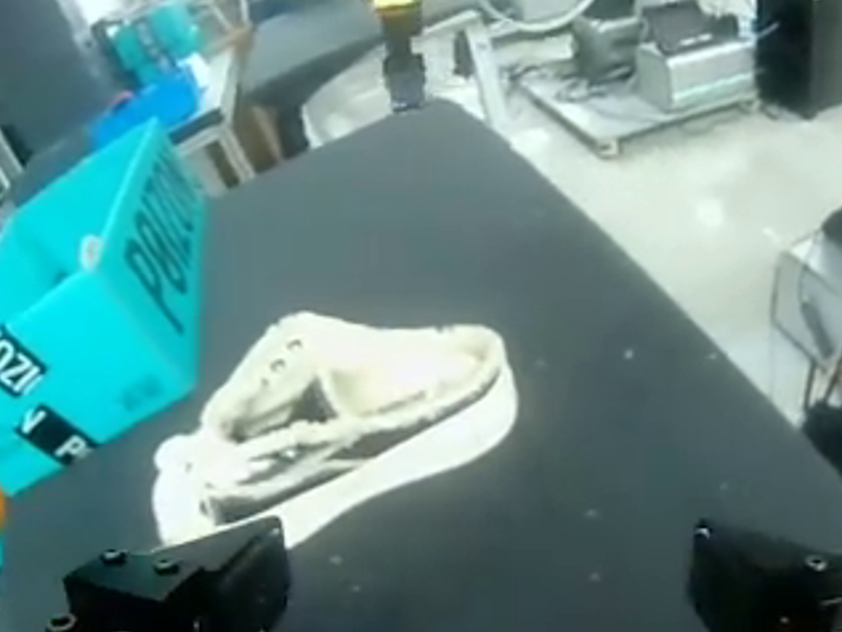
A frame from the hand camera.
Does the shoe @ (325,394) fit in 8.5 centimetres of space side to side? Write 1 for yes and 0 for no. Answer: 0
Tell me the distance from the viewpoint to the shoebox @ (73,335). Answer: 37.0 centimetres
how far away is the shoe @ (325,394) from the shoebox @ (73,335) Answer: 24.0 centimetres
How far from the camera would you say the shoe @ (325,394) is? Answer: 34.9 centimetres
